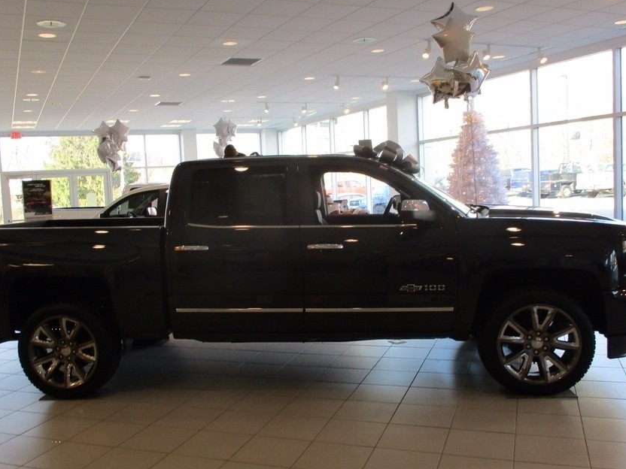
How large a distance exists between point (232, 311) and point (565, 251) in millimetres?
2264

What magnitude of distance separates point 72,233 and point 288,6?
4.57 metres

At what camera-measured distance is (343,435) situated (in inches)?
146

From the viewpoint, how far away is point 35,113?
15.4m

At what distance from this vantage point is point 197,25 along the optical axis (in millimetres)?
8301

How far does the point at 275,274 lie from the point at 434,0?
199 inches

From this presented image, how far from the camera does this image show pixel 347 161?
4.45 meters

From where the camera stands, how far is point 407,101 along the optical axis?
16.1 meters

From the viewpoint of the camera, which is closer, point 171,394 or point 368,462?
point 368,462

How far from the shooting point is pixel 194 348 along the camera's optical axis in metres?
5.96

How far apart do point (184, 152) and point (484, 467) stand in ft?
62.3

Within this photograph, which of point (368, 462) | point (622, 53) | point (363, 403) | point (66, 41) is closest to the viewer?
point (368, 462)

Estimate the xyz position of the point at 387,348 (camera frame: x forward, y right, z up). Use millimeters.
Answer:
(5719, 680, -1050)

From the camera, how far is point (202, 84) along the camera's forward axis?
12.7 meters

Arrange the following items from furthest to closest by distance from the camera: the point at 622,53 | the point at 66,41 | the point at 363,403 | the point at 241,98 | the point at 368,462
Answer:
1. the point at 241,98
2. the point at 622,53
3. the point at 66,41
4. the point at 363,403
5. the point at 368,462

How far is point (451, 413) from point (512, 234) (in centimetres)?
125

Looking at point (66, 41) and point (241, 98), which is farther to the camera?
point (241, 98)

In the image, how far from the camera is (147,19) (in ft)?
25.9

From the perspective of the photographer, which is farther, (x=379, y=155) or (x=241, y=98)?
(x=241, y=98)

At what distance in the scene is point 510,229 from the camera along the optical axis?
4186 mm

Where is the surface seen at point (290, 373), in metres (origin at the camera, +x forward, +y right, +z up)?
(5.02, -0.18, -1.13)

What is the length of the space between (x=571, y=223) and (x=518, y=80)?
9.79 metres

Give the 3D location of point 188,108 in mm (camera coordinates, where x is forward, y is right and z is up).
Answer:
(16178, -3276, 3313)
